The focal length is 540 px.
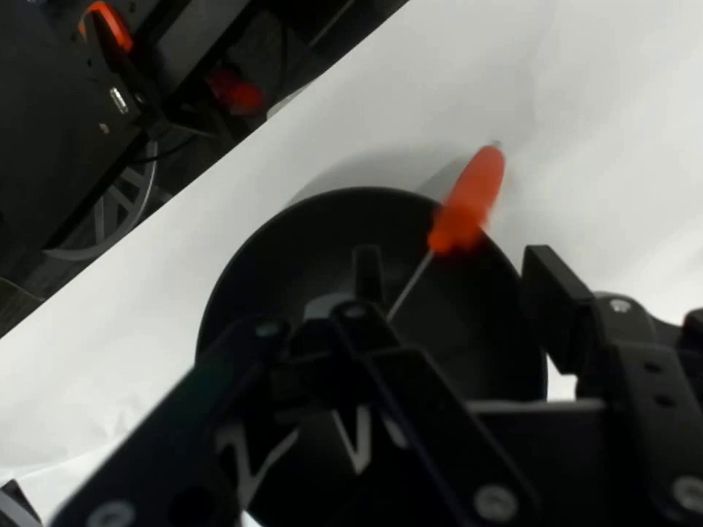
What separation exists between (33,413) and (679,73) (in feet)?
1.732

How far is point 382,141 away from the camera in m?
0.339

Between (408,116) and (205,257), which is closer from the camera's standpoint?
(408,116)

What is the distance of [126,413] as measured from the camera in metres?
0.427

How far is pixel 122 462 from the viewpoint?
0.082 metres

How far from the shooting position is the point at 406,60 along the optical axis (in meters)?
0.333

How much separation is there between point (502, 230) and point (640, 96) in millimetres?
100

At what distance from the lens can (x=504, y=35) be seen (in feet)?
1.010

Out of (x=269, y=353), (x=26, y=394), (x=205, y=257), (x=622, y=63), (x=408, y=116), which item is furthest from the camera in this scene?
(x=26, y=394)

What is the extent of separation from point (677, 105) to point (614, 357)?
23.4 centimetres

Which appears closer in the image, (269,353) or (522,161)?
(269,353)

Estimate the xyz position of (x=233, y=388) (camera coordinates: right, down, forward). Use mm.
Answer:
(-21, 23, 99)

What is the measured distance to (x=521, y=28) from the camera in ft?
0.997

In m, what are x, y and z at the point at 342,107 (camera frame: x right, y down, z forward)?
(-0.006, -0.101, 0.351)

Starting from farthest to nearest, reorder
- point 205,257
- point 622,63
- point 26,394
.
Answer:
point 26,394 > point 205,257 > point 622,63

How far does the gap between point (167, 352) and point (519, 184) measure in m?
0.281

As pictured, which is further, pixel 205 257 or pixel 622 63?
pixel 205 257

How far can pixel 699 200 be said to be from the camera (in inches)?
10.49

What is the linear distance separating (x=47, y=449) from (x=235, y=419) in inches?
17.59

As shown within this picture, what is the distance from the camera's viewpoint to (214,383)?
10.0 cm

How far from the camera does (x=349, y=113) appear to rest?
0.349 m

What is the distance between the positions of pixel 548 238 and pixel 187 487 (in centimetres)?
26.2

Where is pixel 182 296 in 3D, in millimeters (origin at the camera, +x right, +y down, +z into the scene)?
(-124, 24, 404)
